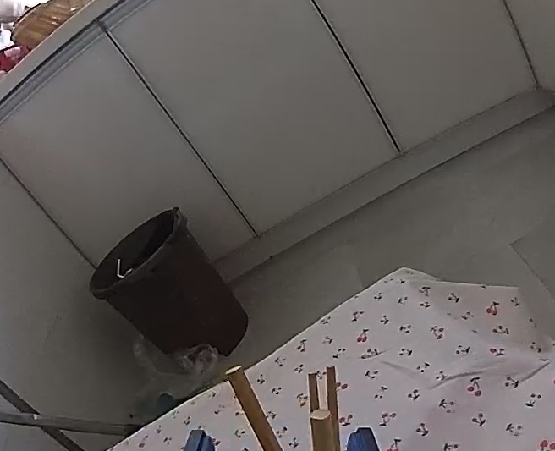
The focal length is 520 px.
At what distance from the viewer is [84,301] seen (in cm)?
117.7

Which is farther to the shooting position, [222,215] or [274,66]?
[222,215]

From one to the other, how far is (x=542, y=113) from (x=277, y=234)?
29.94 inches

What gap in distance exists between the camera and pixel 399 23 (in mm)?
1088

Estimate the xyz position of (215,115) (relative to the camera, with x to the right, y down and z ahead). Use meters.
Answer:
(-0.138, -0.250, 1.157)

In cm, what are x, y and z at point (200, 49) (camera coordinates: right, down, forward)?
(-16.4, -38.8, 108.8)

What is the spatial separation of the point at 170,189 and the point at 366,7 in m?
0.616

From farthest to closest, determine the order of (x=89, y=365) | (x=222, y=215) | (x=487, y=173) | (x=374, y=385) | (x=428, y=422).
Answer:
(x=222, y=215) → (x=487, y=173) → (x=89, y=365) → (x=374, y=385) → (x=428, y=422)

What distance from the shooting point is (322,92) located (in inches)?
45.39

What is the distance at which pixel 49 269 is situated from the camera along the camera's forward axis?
112.5 centimetres

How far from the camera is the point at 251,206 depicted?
1267mm

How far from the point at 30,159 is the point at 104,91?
251mm

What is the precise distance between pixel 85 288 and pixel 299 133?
0.631 meters

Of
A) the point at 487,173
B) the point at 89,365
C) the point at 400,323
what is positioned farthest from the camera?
the point at 487,173

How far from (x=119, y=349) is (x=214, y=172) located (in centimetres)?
47.8

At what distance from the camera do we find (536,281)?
803 mm

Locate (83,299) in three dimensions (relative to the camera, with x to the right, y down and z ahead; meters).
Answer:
(-0.463, 0.164, 1.175)

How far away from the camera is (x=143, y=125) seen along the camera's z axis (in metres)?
1.153

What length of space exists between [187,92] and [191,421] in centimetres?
77.5

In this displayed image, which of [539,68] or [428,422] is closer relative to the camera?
[428,422]

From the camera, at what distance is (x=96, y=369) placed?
1.062m

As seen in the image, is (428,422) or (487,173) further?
(487,173)

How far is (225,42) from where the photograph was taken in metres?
1.087
